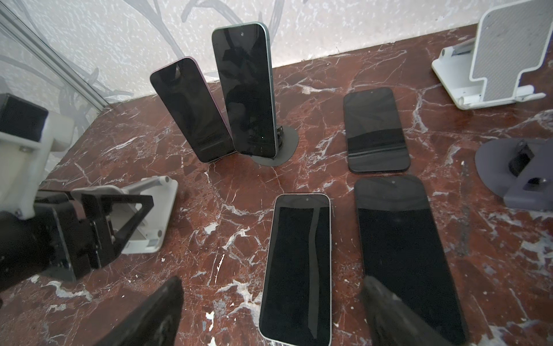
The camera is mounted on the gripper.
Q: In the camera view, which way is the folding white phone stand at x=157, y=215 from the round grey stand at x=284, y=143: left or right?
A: Left
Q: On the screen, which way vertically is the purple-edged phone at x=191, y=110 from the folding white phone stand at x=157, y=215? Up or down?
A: Up
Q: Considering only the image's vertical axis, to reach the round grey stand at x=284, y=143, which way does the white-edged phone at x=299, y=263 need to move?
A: Up
